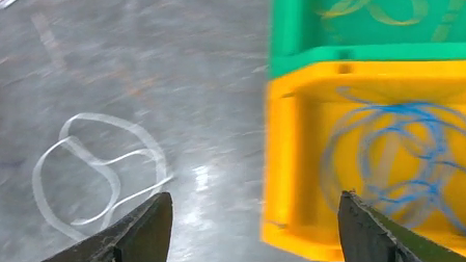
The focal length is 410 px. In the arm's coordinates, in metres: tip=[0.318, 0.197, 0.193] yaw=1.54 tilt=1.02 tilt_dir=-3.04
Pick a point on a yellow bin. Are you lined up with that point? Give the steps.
Yellow bin: at (284, 163)
Where the gripper would land if lowered straight down: (296, 203)
Error right in the picture ≈ -0.007 m
Error up in the picture ≈ 0.028 m
Picture right, in the arm's axes = (cos(yaw), sin(yaw)) = (cos(1.54), sin(1.54)) = (0.031, 1.000)
Picture up, in the arm's axes = (-sin(yaw), cos(yaw)) = (-1.000, 0.031)
Move = error right × picture right + error up × picture up = -0.007 × (0.031, 1.000) + 0.028 × (-1.000, 0.031) = (-0.028, -0.006) m
Goal = tip + move = (0.318, 0.197) + (-0.028, -0.006) = (0.290, 0.191) m
Length of the move = √((-0.028)² + (-0.006)²) = 0.029 m
Lined up (within 0.02 m)? 0.029 ≥ 0.02, so no
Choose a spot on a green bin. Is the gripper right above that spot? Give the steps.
Green bin: at (286, 7)
Where the gripper would land if lowered straight down: (296, 203)
Error right in the picture ≈ -0.002 m
Error up in the picture ≈ 0.140 m
Picture right, in the arm's axes = (cos(yaw), sin(yaw)) = (cos(1.54), sin(1.54)) = (0.031, 1.000)
Picture up, in the arm's axes = (-sin(yaw), cos(yaw)) = (-1.000, 0.031)
Move = error right × picture right + error up × picture up = -0.002 × (0.031, 1.000) + 0.140 × (-1.000, 0.031) = (-0.140, 0.002) m
Goal = tip + move = (0.318, 0.197) + (-0.140, 0.002) = (0.178, 0.199) m
Length of the move = √((-0.140)² + 0.002²) = 0.140 m
Lined up (within 0.02 m)? 0.140 ≥ 0.02, so no
